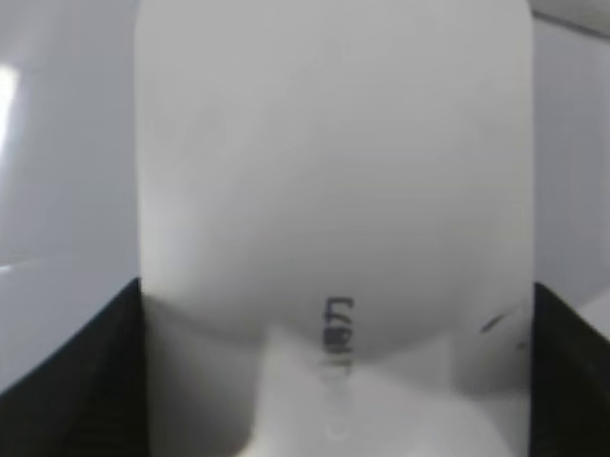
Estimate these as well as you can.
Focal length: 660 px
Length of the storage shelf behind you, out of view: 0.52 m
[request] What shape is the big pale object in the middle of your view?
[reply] It looks like a broad rectangle with straight sides and rounded top corners.
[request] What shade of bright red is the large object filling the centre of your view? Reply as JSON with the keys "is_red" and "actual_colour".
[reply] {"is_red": false, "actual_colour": "whitish grey"}
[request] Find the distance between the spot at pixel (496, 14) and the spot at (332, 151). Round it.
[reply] 0.03 m
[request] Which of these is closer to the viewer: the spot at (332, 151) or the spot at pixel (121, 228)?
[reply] The spot at (332, 151)
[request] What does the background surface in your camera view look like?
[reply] It is a smooth, plain grey surface with a few bright glints.
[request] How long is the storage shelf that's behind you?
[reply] The storage shelf behind you is 0.52 m long.
